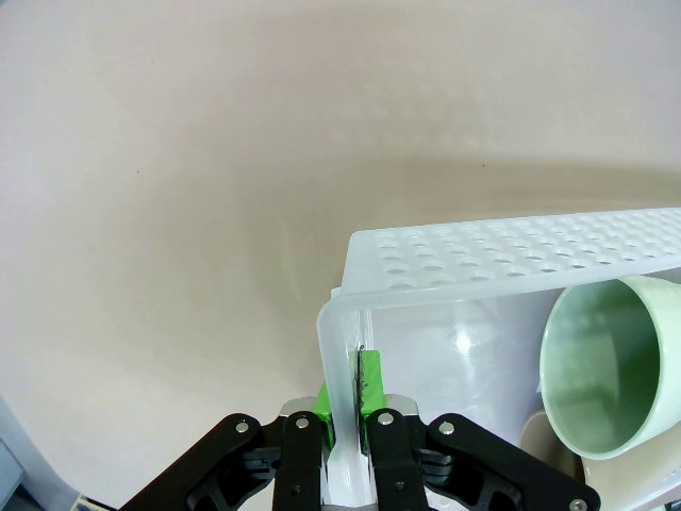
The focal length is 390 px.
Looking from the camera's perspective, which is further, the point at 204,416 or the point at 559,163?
the point at 204,416

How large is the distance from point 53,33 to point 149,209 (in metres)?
0.136

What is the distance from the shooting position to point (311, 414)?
109mm

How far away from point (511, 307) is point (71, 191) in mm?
273

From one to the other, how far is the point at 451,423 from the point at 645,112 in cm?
18.9

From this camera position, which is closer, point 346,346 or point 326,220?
point 346,346

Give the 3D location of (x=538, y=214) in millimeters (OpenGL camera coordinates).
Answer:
(103, 24, -180)

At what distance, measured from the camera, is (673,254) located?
0.099 metres

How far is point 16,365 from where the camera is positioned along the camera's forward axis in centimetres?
29.0

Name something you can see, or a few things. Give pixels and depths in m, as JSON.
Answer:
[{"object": "basket wall", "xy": [338, 352], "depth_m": 0.108}, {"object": "mint cup", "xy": [612, 373], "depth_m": 0.183}]

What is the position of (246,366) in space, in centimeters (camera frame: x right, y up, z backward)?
(-6.1, -6.9, -24.1)

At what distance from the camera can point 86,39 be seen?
0.161 meters

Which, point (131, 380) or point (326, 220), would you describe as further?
point (131, 380)

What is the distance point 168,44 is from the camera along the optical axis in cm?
16.2

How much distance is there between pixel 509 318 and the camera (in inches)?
7.82

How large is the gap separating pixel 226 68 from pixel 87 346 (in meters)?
0.235

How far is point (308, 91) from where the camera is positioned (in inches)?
6.63

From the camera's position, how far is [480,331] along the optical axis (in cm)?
20.3
